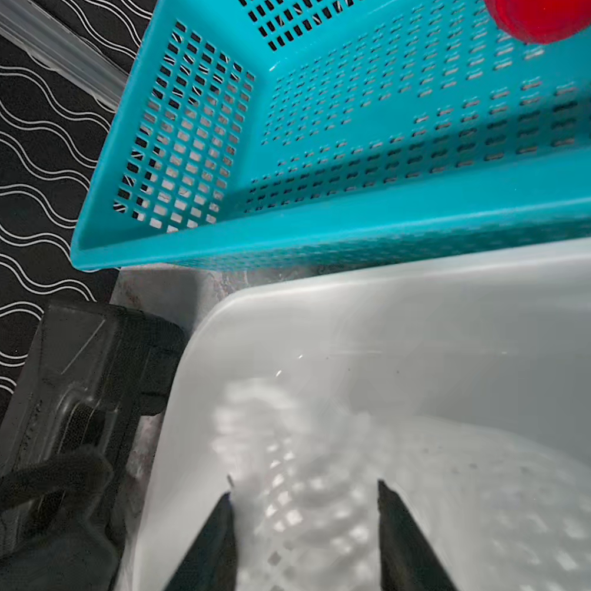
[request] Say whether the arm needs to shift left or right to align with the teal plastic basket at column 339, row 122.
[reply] Relative to the gripper, the teal plastic basket at column 339, row 122 is on the right.
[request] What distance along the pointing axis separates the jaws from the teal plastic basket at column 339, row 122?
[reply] The remaining forward travel before the fingers are even with the teal plastic basket at column 339, row 122 is 25.4 centimeters.
